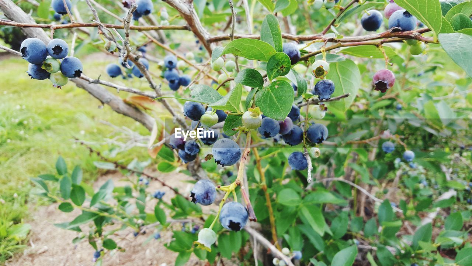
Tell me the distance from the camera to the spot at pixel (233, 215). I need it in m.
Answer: 0.149 m
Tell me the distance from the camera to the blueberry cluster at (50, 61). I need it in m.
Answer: 0.175 m
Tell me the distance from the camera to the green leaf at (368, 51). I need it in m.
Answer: 0.194 m
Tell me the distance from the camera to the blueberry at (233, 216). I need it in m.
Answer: 0.149 m
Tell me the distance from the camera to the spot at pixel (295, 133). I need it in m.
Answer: 0.190 m
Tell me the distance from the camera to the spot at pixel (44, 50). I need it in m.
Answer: 0.172 m
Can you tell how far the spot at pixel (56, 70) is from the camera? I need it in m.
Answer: 0.180 m
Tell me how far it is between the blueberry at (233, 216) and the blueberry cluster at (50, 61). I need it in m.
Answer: 0.132 m
